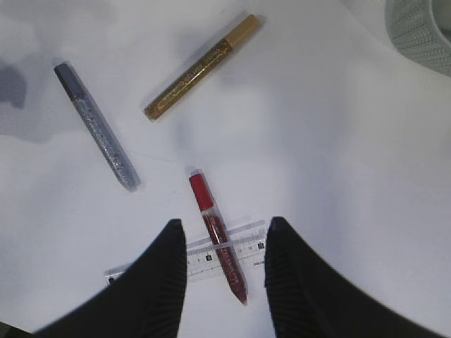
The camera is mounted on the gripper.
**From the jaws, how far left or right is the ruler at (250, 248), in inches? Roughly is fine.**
Right by 1 in.

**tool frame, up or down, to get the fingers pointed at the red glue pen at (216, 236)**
Down.

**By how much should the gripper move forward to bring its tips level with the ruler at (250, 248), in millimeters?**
154 mm.

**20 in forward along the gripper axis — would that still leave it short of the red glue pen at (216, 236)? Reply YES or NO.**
NO.

